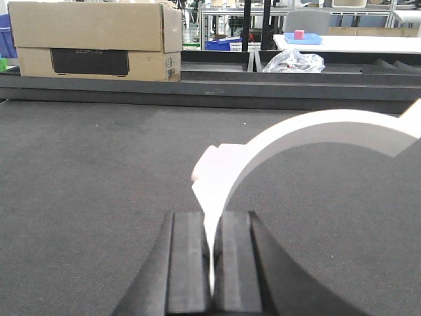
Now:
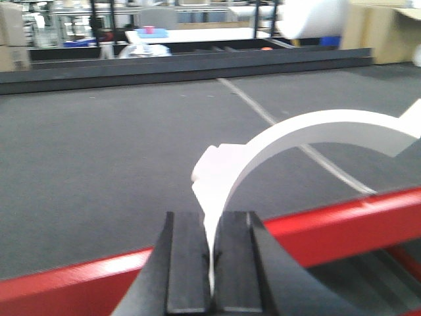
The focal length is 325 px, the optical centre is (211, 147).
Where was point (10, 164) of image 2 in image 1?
[32, 192]
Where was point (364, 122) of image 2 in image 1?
moved
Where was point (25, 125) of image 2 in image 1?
[56, 140]
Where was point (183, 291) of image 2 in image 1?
moved
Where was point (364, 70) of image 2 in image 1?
out of view
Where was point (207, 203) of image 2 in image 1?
moved
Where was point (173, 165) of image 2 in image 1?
hidden
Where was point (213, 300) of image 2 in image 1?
on the gripper
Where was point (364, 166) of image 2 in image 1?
out of view
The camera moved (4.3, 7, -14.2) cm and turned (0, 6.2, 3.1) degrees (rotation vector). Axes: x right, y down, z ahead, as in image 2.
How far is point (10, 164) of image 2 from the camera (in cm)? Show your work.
In image 1: (32, 192)
Lens distortion: small
With the camera's turn undone = (32, 192) rotated by (0, -6.2, -3.1) degrees = (-14, 206)
Disparity in y = 206 - 164 = 42 px
Pixels from centre = 206 - 147 = 59 px
Depth = (focal length * move down - pixels from centre * move ahead) / disparity = (325 * 7 - 59 * (-14.2)) / 42 = (2275 - (-837.8)) / 42 = 3112.8 / 42 = 74.1 cm
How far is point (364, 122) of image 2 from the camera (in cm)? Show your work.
In image 1: it moved, so can't triangulate
Depth by eye ≈ 17.9 cm
